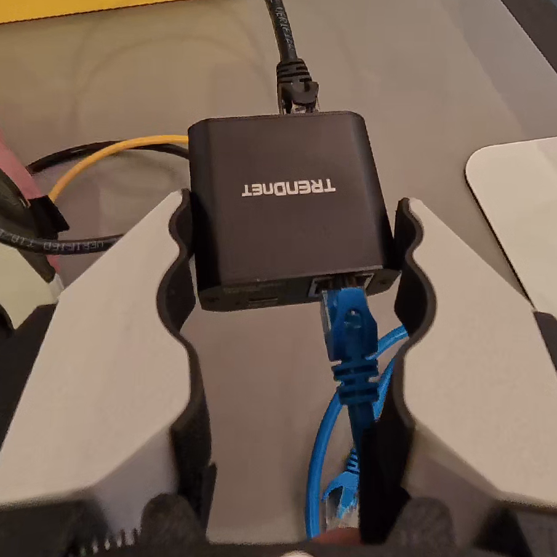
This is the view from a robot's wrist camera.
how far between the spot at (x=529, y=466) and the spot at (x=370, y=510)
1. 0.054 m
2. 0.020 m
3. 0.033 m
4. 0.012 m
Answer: 1
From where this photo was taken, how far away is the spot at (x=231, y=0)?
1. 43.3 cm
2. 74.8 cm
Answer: 1
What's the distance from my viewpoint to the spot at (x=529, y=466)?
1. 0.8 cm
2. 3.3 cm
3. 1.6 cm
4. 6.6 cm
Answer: 4
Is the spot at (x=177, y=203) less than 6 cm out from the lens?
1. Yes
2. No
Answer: 2
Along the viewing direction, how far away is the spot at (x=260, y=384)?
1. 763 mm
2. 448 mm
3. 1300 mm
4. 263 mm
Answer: 4
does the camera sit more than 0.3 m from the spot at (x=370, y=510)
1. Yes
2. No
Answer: 2
